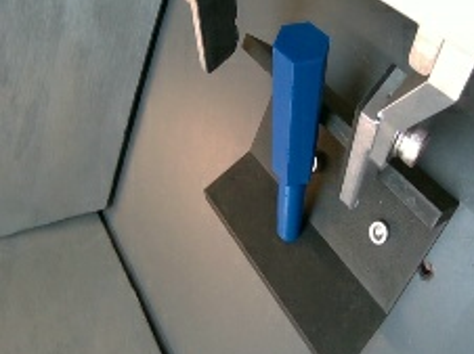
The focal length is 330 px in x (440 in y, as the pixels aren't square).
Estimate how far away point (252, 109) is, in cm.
24.2
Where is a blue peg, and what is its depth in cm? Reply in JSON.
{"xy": [298, 51], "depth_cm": 12.3}
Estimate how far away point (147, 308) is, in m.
0.33
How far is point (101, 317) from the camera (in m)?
0.33
